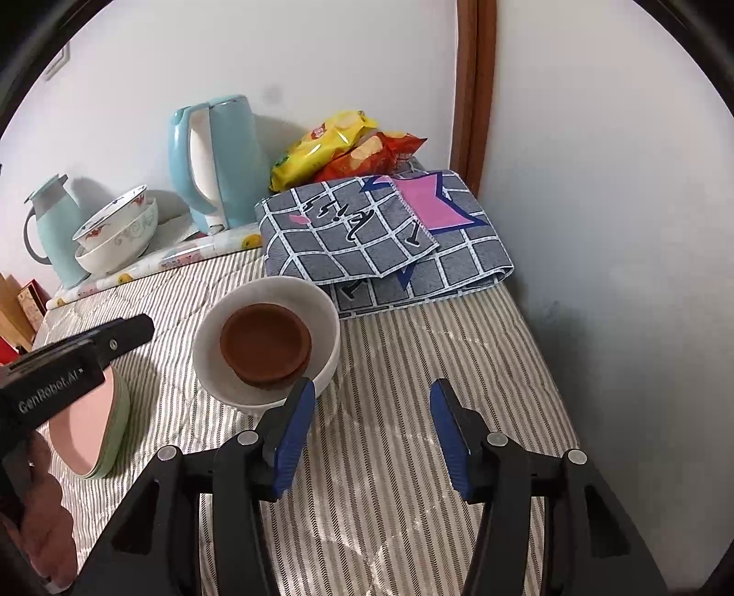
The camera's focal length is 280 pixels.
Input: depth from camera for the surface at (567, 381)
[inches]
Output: 13.9
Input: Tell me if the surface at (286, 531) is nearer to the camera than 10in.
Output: Yep
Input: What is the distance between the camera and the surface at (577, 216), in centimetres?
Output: 28.1
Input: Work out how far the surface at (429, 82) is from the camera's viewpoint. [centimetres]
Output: 38.7
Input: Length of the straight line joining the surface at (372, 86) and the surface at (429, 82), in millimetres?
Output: 109
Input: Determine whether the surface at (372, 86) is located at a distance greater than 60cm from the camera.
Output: Nope
